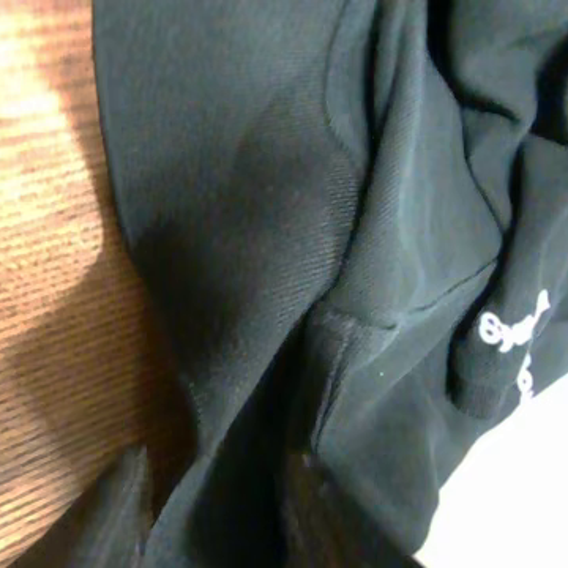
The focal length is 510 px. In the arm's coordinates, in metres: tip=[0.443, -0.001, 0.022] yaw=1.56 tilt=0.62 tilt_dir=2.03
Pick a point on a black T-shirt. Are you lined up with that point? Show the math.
Black T-shirt: pixel (379, 237)
Going straight down, the gripper lands at: (134, 394)
Error right in the picture ≈ 0.052 m
Error up in the picture ≈ 0.039 m
Picture right, in the arm's axes = (cos(yaw), sin(yaw)) = (cos(1.56), sin(1.56)) = (0.011, 1.000)
Picture up, in the arm's axes = (-sin(yaw), cos(yaw)) = (-1.000, 0.011)
Move = error right × picture right + error up × picture up = 0.052 × (0.011, 1.000) + 0.039 × (-1.000, 0.011) = (-0.038, 0.052) m
New position = tip + move = (0.443, -0.001) + (-0.038, 0.052) = (0.405, 0.051) m
Distance to move = √((-0.038)² + 0.052²) = 0.064 m
Lined up (within 0.02 m)? 0.064 ≥ 0.02, so no
